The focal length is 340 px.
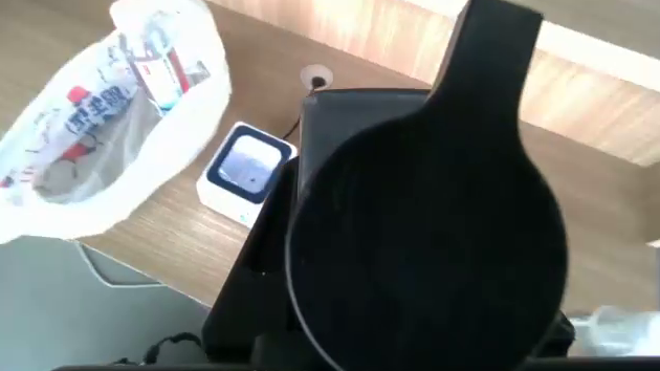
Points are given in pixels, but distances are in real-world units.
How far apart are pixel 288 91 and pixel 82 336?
95.9cm

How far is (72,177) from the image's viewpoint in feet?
1.579

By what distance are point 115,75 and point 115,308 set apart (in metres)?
0.794

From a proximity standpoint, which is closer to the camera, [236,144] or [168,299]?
[236,144]

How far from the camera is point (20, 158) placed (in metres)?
0.413

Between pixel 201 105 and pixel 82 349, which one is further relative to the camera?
pixel 82 349

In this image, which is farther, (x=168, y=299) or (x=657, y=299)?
(x=168, y=299)

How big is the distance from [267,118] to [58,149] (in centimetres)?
29.3

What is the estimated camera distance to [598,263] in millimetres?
488

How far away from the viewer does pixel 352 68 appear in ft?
2.009

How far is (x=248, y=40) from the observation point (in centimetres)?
63.0

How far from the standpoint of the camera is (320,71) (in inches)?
23.83

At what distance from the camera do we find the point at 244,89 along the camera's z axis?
0.580 m

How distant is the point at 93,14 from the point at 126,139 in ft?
0.949

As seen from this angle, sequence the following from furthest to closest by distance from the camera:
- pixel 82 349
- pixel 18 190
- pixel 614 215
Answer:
pixel 82 349 > pixel 614 215 > pixel 18 190

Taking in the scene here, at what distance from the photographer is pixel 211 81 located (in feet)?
1.575

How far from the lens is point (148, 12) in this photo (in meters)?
0.424

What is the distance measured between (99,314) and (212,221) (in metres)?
0.817

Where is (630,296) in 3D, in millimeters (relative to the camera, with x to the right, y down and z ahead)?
(420, 155, 473)

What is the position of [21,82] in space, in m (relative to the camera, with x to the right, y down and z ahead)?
(-0.489, -0.164, 0.536)

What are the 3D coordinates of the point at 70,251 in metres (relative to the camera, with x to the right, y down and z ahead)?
(-0.809, 0.205, 1.057)

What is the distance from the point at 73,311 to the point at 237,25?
957 millimetres

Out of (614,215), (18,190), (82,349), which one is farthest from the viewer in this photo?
(82,349)
